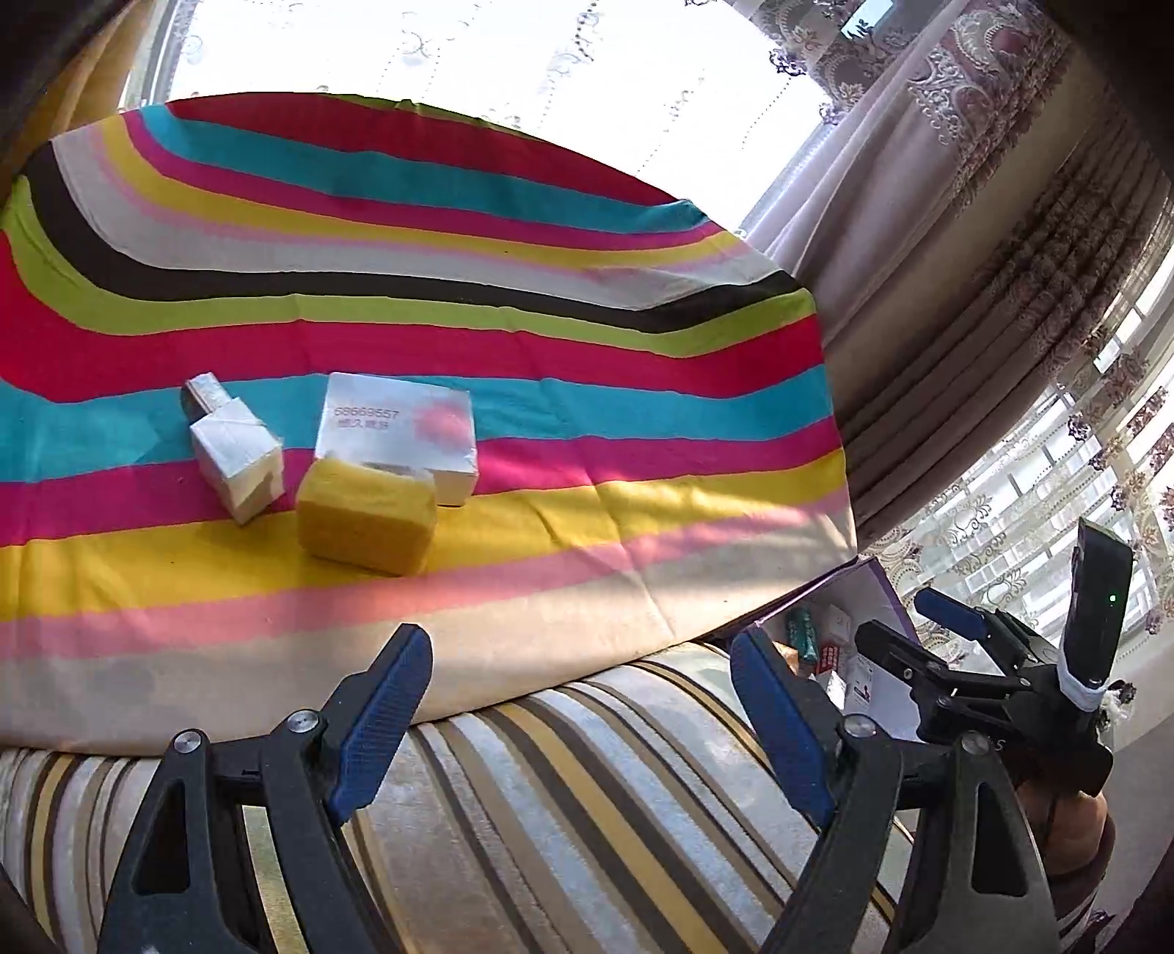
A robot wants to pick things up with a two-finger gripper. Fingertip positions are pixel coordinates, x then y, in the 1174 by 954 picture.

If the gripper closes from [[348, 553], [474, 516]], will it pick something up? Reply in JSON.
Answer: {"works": false, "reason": "finger_hits_object"}

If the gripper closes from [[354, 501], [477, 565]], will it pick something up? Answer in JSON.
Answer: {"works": false, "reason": "finger_hits_object"}

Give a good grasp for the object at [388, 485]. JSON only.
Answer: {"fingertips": [[282, 525], [440, 572]]}

